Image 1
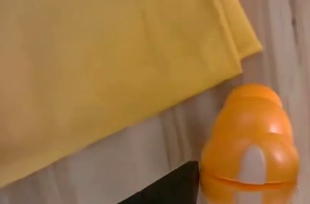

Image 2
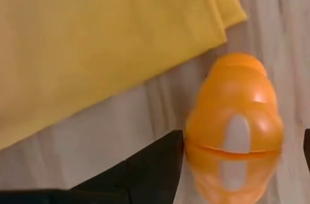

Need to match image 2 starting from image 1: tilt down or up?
down
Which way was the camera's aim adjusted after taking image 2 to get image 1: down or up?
up
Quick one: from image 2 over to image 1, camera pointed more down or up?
up
